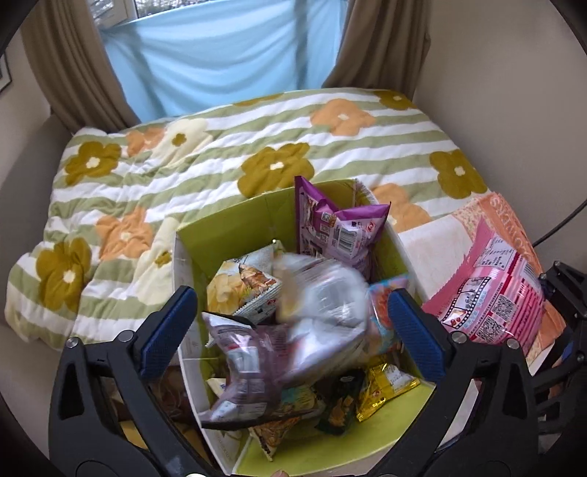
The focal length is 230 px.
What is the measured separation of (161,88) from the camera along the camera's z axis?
0.967 meters

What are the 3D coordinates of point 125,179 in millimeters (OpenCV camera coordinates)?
(-663, -187, 705)

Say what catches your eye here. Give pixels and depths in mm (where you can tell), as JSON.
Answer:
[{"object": "flowered quilt", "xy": [183, 154], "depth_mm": 783}, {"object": "green box", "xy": [235, 224], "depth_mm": 286}, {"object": "pink bag", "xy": [492, 294]}]

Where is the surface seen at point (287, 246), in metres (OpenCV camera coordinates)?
(-0.008, 0.031, 0.352)

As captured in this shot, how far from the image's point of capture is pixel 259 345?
17.4 cm

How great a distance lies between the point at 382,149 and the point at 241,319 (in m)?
0.783

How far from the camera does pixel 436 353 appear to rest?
0.201ft

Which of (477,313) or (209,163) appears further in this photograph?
(209,163)

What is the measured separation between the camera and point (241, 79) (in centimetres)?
109.6

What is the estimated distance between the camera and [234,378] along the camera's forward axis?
151 millimetres

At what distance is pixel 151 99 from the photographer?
996 millimetres

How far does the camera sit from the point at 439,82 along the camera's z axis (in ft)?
2.807

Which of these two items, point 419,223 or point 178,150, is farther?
point 178,150

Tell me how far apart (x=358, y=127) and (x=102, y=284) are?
43.12 inches

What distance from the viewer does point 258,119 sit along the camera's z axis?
879 millimetres

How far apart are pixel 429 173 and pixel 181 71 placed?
1.330 meters

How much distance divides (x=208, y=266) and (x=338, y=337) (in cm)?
21.1

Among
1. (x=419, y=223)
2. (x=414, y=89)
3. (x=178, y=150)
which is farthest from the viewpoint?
(x=414, y=89)
